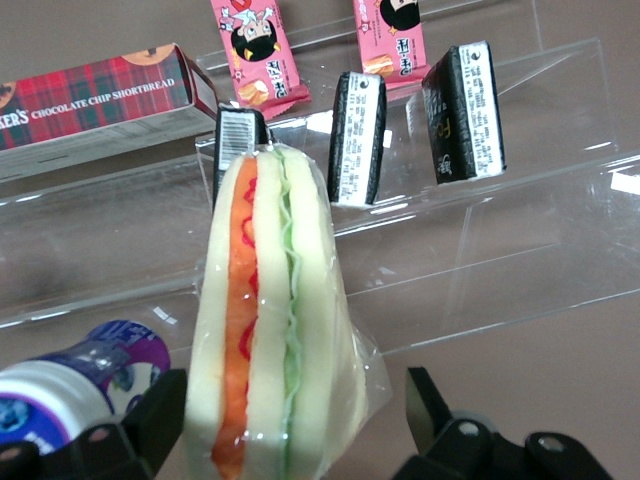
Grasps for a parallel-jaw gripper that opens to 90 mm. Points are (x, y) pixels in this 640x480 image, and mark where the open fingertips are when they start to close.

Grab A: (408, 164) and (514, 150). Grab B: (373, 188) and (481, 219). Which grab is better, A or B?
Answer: A

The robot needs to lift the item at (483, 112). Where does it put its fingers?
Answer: [[403, 102], [510, 141]]

